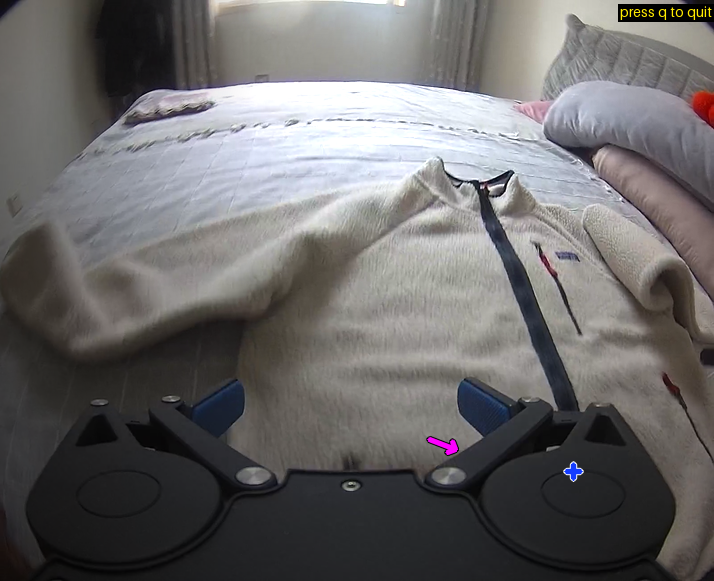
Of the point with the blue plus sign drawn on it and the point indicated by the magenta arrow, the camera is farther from the point indicated by the magenta arrow.
